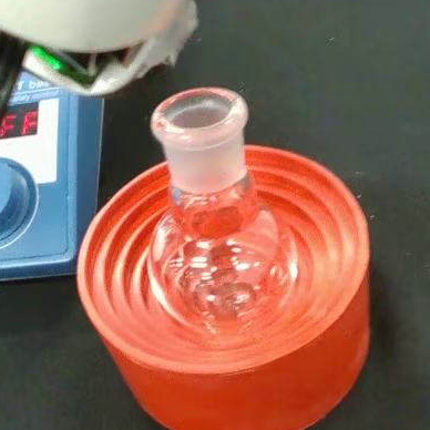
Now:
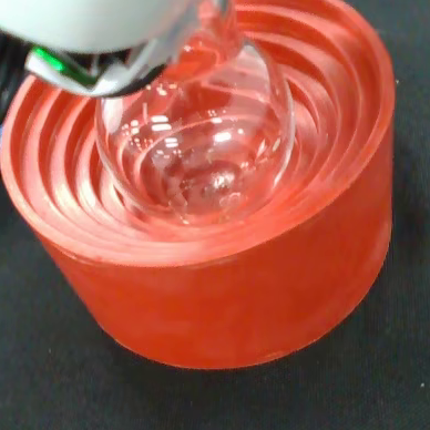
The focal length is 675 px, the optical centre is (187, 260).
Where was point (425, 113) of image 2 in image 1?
[395, 242]
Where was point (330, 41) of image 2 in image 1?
[324, 201]
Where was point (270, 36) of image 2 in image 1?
[274, 190]
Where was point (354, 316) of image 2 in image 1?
[342, 405]
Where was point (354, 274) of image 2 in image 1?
[342, 374]
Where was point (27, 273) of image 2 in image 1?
[82, 362]
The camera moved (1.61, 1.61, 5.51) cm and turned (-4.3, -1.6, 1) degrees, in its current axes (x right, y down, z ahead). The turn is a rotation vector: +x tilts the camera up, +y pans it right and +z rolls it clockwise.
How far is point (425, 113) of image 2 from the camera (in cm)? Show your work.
Match in image 1: (395, 242)
Lens distortion: small
Without the rotation = (395, 242) rotated by (4.3, 1.6, -1) degrees = (416, 187)
Parallax in y = 187 - 113 = 74 px
Pixels from centre = 187 - 260 = -73 px
Depth = (focal length * move down - pixels from centre * move ahead) / parallax = (675 * 1.61 - (-73) * 5.51) / 74 = (1086.75 - (-402.23)) / 74 = 1488.98 / 74 = 20.1 cm
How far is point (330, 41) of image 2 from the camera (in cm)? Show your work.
Match in image 1: (324, 201)
Lens distortion: small
Without the rotation = (324, 201) rotated by (4.3, 1.6, -1) degrees = (344, 146)
Parallax in y = 146 - 41 = 105 px
Pixels from centre = 146 - 260 = -114 px
Depth = (focal length * move down - pixels from centre * move ahead) / parallax = (675 * 1.61 - (-114) * 5.51) / 105 = (1086.75 - (-628.14)) / 105 = 1714.89 / 105 = 16.3 cm
